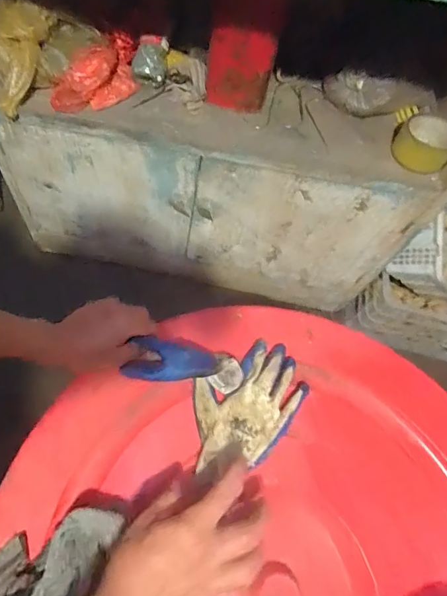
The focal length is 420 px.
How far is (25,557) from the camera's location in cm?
47.6

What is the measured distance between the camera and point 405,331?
3.924ft

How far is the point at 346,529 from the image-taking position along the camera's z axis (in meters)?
0.553

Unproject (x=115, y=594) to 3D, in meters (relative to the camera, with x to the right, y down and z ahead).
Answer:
(-0.090, 0.235, 0.372)

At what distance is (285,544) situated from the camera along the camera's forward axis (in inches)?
21.16

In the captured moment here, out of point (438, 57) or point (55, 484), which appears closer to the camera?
point (55, 484)

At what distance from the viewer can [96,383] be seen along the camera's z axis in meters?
0.554

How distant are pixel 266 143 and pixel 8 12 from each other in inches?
19.89

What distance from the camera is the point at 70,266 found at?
1456 millimetres

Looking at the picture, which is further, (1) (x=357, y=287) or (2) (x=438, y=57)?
(1) (x=357, y=287)

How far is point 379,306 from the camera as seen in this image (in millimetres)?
1119

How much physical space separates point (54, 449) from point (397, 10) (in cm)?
80.7

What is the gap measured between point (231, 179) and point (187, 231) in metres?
0.229

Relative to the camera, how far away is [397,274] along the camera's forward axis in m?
1.053

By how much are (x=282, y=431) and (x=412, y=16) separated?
66.2cm

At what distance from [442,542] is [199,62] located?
810 mm

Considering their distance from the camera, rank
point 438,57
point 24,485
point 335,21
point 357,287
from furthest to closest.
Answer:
1. point 357,287
2. point 438,57
3. point 335,21
4. point 24,485

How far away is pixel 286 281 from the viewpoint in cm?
113.5

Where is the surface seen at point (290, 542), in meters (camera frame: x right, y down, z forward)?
(0.071, 0.271, 0.539)

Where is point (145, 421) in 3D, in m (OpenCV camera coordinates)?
(-0.102, 0.153, 0.558)

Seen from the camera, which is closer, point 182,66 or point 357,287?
point 182,66

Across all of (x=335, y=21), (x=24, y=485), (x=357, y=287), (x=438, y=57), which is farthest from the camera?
(x=357, y=287)

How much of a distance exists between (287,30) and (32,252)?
1103 mm
